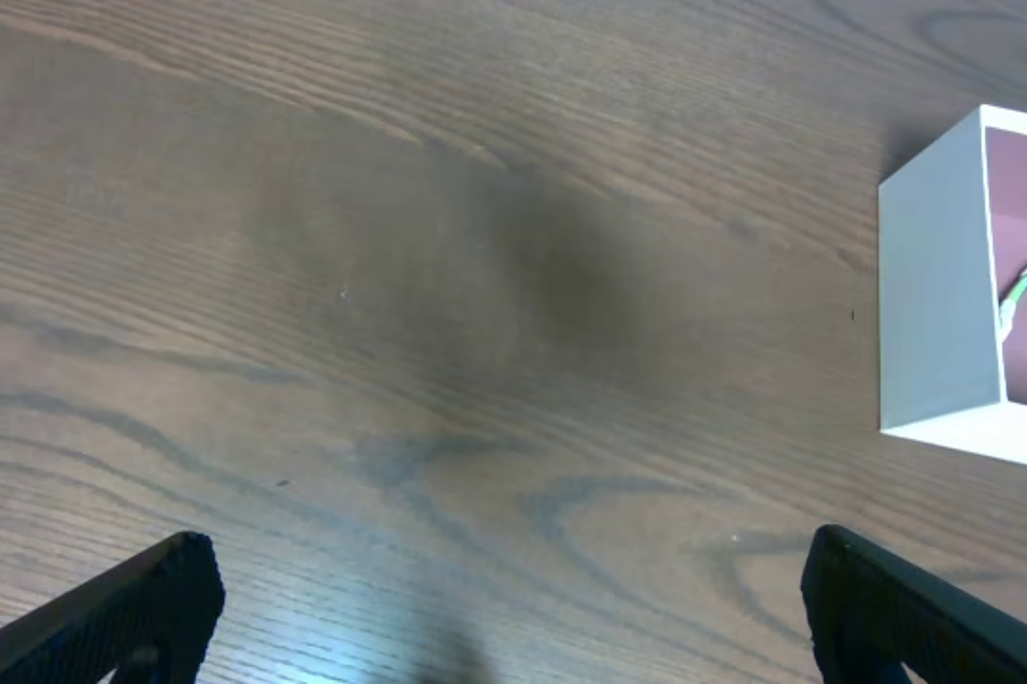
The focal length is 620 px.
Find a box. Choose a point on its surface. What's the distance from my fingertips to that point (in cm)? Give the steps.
Where the fingertips would meet: at (493, 561), depth ≈ 9.5 cm
Box: at (984, 206), depth ≈ 34.4 cm
Ahead = object depth - fingertip depth = 34.4 - 9.5 = 24.9 cm
Right of the fingertips ≈ 27.4 cm
Down from the fingertips ≈ -11.1 cm
Straight-line distance = √(ahead² + right² + down²) = √(24.9² + 27.4² + (-11.1)²) = 38.7 cm
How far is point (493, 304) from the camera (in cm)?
39.3
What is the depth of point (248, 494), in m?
0.343
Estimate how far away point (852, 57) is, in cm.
48.9
